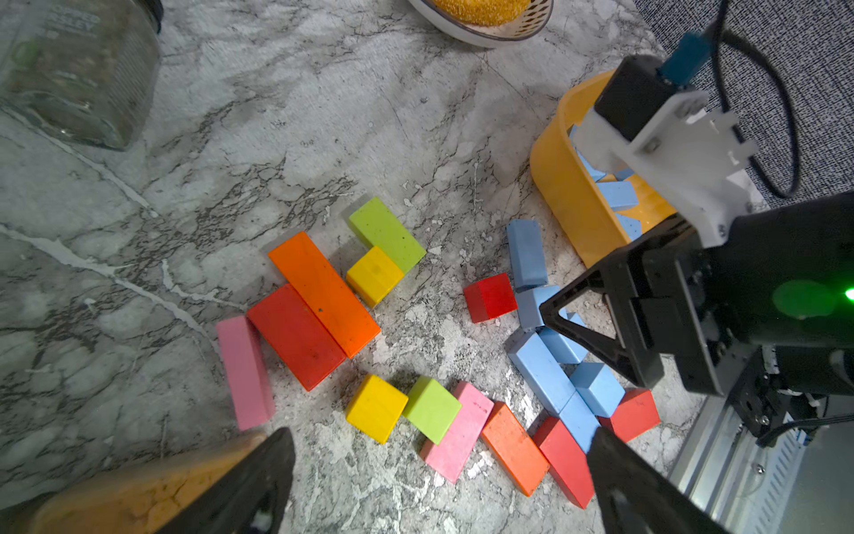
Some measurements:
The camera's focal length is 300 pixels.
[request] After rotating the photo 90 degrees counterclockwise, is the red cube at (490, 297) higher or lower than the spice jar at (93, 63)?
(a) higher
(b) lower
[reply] (a) higher
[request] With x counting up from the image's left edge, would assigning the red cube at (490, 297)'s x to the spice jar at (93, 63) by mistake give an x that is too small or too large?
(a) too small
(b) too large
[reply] (b) too large
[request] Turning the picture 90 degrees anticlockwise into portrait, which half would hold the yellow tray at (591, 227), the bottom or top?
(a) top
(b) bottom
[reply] (a) top
